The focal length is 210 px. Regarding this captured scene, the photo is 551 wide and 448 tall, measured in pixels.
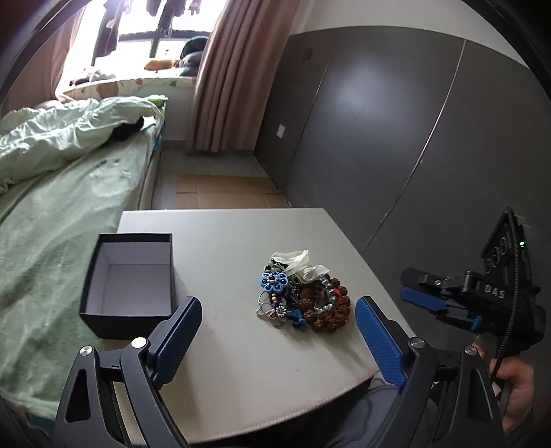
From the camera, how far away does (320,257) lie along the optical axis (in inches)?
14.66

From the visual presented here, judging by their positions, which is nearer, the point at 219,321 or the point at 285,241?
the point at 219,321

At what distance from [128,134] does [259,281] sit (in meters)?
0.73

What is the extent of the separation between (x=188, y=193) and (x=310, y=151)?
743 mm

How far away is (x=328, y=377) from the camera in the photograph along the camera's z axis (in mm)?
211

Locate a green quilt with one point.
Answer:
(51, 165)

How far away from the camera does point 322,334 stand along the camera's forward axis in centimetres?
25.7

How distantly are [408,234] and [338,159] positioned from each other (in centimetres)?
48.4

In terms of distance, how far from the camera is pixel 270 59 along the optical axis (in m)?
1.20

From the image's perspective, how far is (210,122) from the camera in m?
1.37

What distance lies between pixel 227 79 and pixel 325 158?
97.2 cm

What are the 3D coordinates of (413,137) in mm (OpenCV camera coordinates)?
(467, -349, 550)

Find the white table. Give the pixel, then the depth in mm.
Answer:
(241, 362), 205 mm

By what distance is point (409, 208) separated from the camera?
2.009 ft

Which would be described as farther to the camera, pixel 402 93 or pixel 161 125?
pixel 161 125

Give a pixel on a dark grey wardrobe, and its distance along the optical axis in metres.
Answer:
(396, 138), 0.615 metres

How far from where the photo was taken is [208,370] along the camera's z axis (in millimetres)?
186

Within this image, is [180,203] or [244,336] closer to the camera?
[244,336]

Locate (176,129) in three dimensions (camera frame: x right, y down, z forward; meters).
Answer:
(-0.821, -0.900, 1.426)

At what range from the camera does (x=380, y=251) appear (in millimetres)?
741
